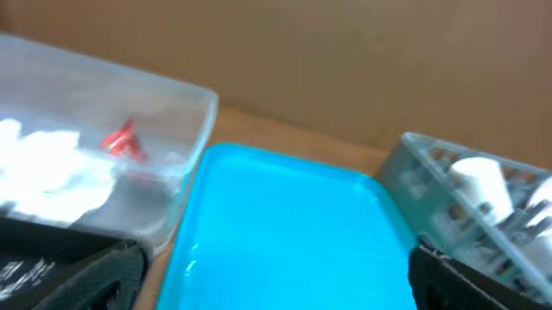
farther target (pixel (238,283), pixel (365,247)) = pixel (365,247)
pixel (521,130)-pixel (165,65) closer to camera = pixel (165,65)
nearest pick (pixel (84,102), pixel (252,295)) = pixel (252,295)
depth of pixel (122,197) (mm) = 302
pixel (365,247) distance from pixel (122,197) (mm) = 295
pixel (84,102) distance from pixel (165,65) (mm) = 236
